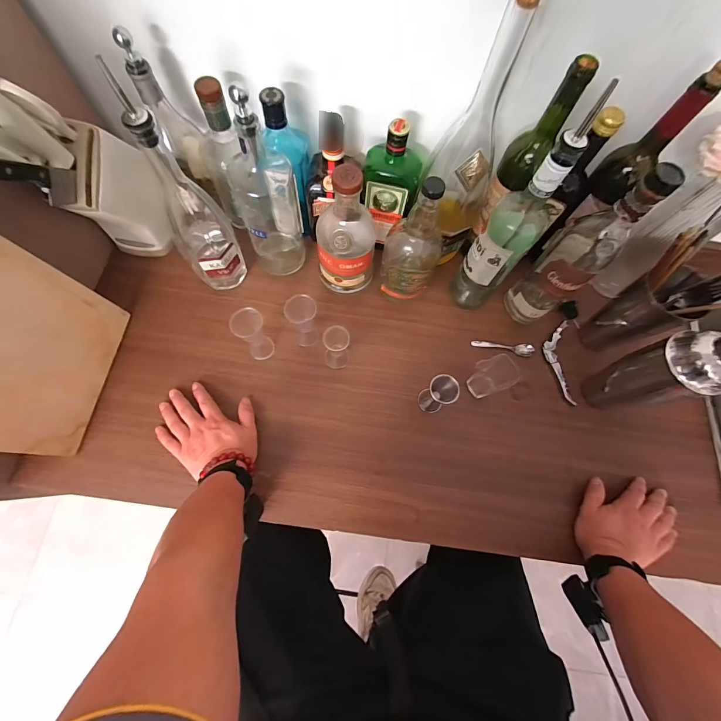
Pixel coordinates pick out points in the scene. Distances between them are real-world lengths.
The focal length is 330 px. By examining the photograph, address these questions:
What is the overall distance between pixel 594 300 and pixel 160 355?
799 mm

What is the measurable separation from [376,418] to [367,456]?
0.202 feet

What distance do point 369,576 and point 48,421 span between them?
30.48 inches

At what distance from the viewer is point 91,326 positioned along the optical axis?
0.502 meters

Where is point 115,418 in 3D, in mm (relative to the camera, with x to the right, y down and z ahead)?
(-378, 89, 515)

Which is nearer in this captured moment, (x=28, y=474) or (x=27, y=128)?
(x=27, y=128)

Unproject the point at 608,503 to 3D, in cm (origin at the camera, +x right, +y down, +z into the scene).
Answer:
(37.4, 21.6, 50.3)

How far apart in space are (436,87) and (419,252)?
232mm

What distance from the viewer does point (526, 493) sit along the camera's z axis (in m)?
0.512

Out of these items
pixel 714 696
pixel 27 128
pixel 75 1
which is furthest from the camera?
pixel 75 1

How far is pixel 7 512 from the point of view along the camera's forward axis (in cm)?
107.7

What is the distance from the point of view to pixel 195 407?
0.513 metres

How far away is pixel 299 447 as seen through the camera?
1.726 ft

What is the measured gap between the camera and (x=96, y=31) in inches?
17.45

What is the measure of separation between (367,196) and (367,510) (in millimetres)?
491

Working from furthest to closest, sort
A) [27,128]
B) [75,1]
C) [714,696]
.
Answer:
[75,1] → [27,128] → [714,696]

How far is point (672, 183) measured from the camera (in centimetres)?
34.7

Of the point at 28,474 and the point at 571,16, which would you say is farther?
the point at 28,474

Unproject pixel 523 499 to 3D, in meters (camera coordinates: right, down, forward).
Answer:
(0.249, 0.212, 0.507)

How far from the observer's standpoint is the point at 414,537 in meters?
0.494

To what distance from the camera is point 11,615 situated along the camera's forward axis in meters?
1.004

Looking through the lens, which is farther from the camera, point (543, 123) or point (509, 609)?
point (509, 609)

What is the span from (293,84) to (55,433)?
603 millimetres
